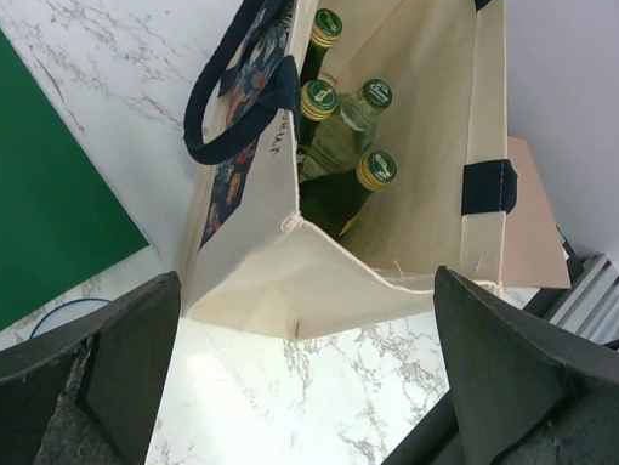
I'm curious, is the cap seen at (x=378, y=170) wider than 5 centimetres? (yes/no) no
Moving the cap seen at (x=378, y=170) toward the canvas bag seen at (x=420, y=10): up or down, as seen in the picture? up
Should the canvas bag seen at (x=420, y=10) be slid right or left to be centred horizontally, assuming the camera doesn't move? left
